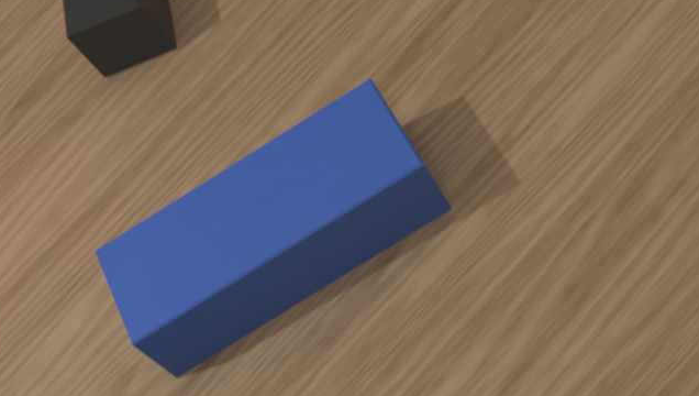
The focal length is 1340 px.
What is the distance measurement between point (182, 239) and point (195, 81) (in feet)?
0.344

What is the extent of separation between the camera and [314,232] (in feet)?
1.566

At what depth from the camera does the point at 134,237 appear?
50.2 cm

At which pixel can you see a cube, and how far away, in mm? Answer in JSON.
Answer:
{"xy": [118, 11], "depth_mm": 560}

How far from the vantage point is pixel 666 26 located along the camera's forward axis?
0.509 metres

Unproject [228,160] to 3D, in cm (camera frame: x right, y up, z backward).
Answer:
(-5.0, 1.6, -55.1)

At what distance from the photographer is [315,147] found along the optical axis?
492 mm

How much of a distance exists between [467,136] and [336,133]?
2.21 inches

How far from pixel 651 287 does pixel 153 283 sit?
0.178m

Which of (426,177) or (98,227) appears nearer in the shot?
(426,177)

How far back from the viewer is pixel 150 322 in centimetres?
48.3

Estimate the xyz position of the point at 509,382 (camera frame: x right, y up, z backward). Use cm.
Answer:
(5.5, -6.4, -46.7)

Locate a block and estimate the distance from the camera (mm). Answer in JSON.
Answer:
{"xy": [269, 231], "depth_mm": 483}

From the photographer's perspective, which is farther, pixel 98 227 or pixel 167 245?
pixel 98 227

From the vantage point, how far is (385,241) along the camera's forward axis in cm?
50.1

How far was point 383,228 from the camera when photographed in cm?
49.4

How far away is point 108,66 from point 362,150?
15.6 cm

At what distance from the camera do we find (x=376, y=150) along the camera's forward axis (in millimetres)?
483
